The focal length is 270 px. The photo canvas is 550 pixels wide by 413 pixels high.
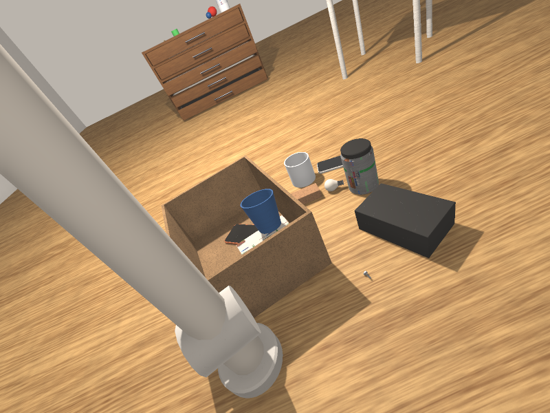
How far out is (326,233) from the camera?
2.318 feet

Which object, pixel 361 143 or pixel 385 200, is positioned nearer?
pixel 385 200

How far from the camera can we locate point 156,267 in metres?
0.317

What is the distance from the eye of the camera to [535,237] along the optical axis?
50.3 centimetres

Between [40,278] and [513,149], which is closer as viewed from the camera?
[513,149]

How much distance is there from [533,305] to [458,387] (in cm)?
18.5

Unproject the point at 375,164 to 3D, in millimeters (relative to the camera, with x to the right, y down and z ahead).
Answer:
(270, -112, 721)

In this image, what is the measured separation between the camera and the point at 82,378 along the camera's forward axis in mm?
650

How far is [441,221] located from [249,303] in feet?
1.396

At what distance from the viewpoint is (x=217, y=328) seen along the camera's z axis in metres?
0.396

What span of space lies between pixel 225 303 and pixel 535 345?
1.521 feet

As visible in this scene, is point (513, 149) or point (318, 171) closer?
point (513, 149)

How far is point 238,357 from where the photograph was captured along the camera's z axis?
44.2 cm

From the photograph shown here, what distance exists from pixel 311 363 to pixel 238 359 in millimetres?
138

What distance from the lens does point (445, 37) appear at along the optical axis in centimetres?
143.9

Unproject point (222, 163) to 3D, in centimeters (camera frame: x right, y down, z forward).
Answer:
(-25.5, -20.9, 129.5)

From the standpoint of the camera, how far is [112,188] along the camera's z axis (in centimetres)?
27.9
